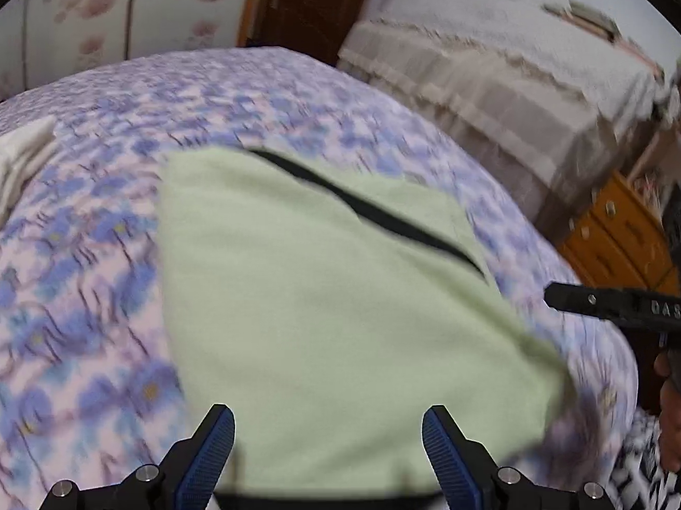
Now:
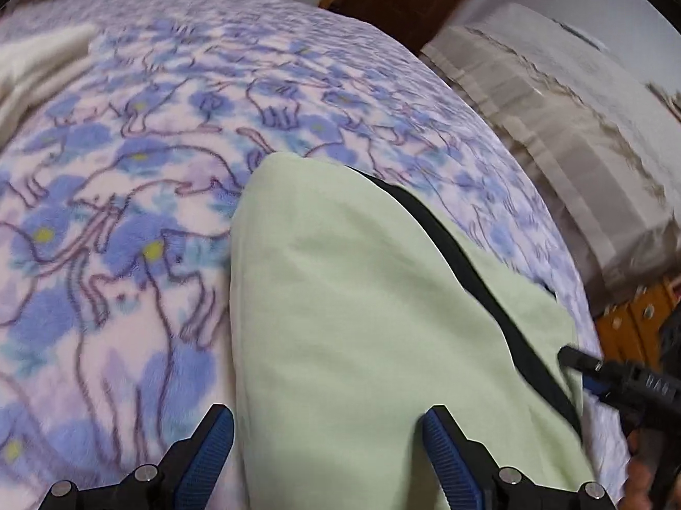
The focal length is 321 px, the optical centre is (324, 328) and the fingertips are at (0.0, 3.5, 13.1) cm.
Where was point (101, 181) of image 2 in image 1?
[86, 204]
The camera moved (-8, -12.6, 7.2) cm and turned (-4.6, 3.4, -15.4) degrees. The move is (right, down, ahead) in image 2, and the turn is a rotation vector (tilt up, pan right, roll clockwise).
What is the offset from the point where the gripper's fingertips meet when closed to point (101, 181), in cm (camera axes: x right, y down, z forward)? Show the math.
Match in image 1: (86, 204)
Lens distortion: too large to triangulate
Depth: about 16.1 cm
Right of the camera: about -15.2 cm
Down from the camera: about -10.0 cm
From the fingertips = (right, down, depth) - fingertips = (-15.2, -10.0, 16.1) - (0.0, 3.5, 13.1) = (-15.2, -13.5, 3.0) cm
If I closed now, would that point be between the fingertips? no
